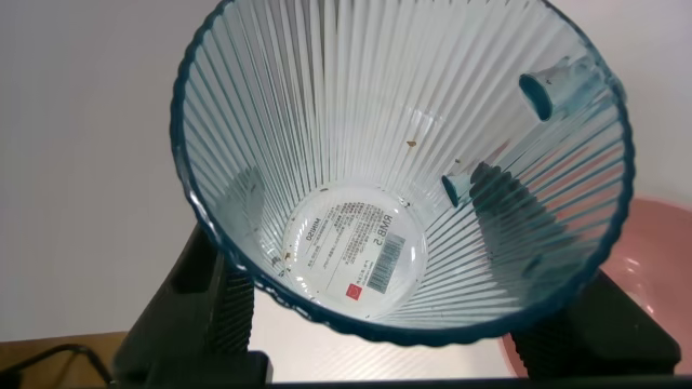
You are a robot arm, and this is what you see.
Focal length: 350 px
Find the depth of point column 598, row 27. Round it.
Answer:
~13 inches
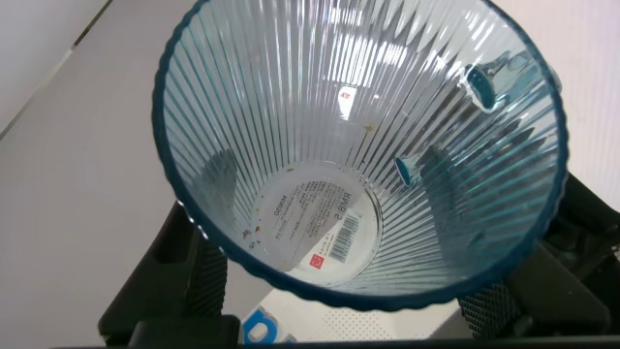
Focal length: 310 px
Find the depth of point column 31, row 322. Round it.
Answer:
~18 inches
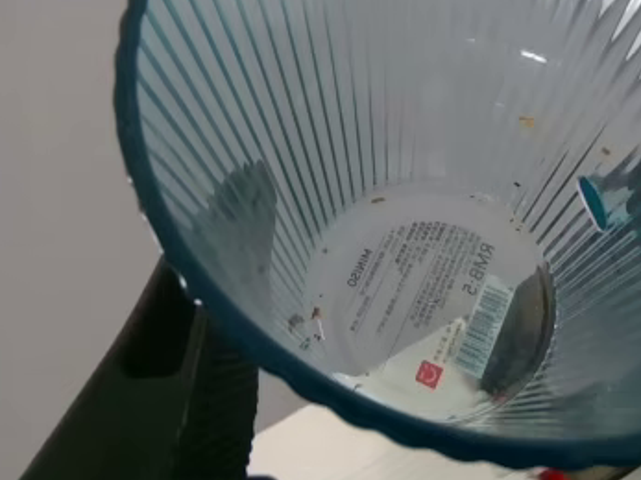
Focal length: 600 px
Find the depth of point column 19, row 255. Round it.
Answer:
~19 inches
